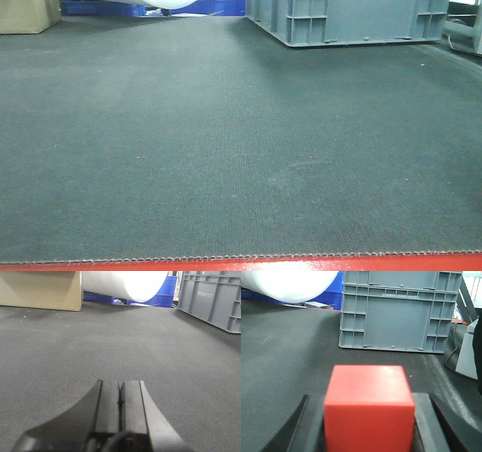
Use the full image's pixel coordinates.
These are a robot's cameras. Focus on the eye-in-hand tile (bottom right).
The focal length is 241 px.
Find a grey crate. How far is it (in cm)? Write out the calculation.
Position in the image: (399, 298)
Edge pixels: (341, 315), (450, 324)
Apparent size = √((450 - 341)² + (324 - 315)²) = 109 px
True size ≈ 38.8 cm
Depth = focal length × true size / apparent size = 241 × 38.8 / 109 = 85.8 cm
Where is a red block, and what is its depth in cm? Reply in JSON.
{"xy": [369, 430], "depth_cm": 8.7}
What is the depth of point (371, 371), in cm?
10.7
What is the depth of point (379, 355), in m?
0.851
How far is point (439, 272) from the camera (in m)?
0.805
